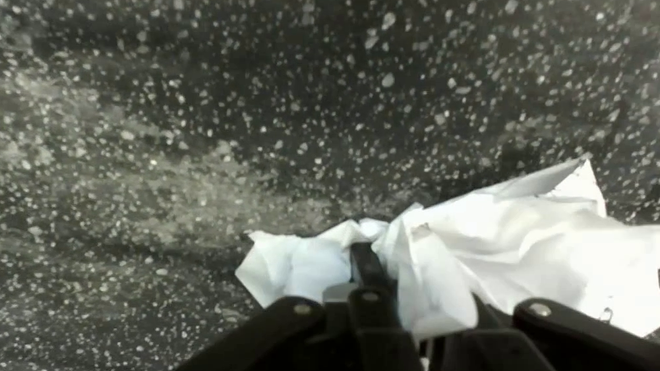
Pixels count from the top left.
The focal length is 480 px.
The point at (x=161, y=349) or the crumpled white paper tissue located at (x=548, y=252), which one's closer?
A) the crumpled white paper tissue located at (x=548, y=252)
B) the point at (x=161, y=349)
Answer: A
